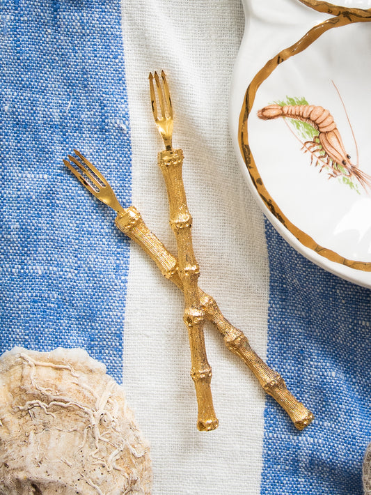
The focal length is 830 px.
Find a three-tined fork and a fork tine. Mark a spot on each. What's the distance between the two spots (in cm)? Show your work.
Three-tined fork: pixel (172, 272), depth ≈ 33.3 cm
Fork tine: pixel (152, 97), depth ≈ 33.0 cm
Difference across the image ≈ 7.0 cm
Depth difference = 33.3 − 33.0 = 0.3 cm
Distance = √(difference across the image² + depth difference²) = √(7.0² + 0.3²) = 7.0 cm
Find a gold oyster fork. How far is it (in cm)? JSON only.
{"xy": [185, 252], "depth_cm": 33.2}
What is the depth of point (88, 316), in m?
0.339
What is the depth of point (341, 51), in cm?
33.4
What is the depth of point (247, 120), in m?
0.322
